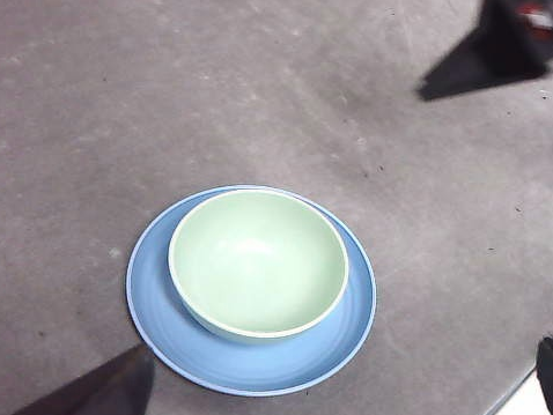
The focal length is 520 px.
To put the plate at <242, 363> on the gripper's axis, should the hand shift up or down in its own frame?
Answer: down
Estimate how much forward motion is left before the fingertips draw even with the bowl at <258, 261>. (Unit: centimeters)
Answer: 31.0
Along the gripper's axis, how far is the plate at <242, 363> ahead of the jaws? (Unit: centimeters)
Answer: 23.3
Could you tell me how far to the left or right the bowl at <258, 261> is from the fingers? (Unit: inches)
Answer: left 3.1
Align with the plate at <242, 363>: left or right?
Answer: left
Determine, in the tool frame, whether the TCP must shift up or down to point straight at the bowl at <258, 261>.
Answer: down
